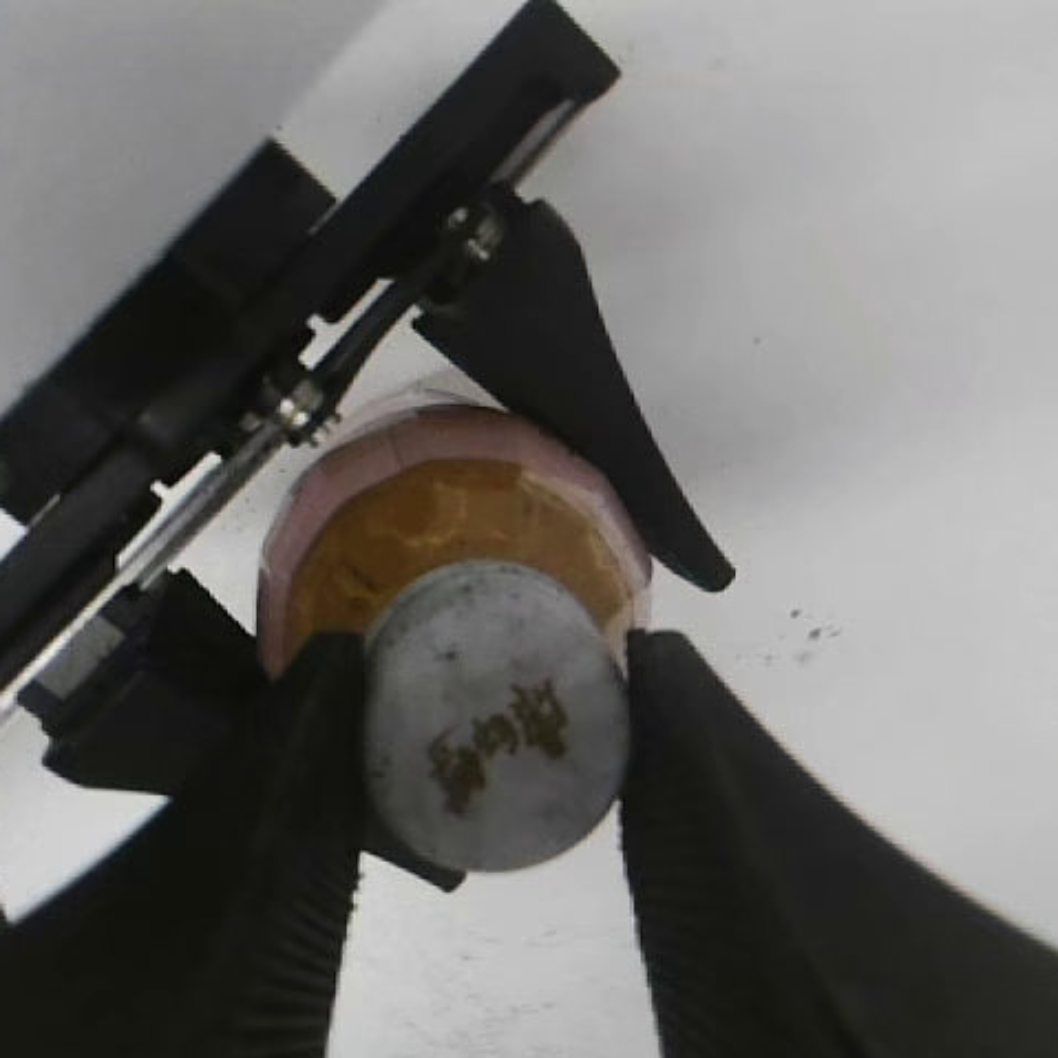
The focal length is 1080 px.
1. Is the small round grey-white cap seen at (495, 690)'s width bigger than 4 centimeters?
No
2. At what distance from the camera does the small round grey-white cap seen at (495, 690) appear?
108 millimeters
